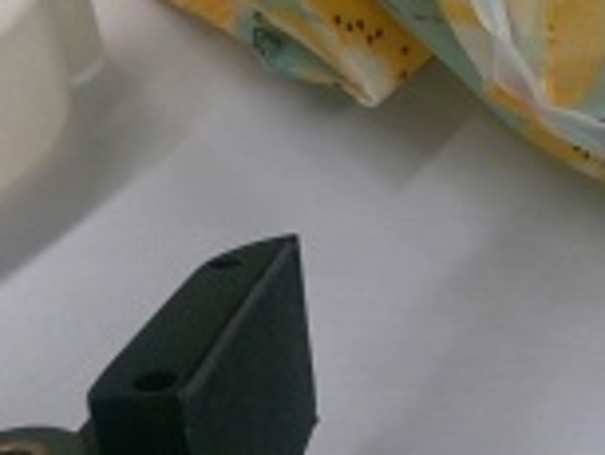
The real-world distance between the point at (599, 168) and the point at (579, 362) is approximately 4 cm.
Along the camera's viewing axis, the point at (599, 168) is 16 cm out.
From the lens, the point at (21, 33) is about 15 cm away.
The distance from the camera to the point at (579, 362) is 16 cm.
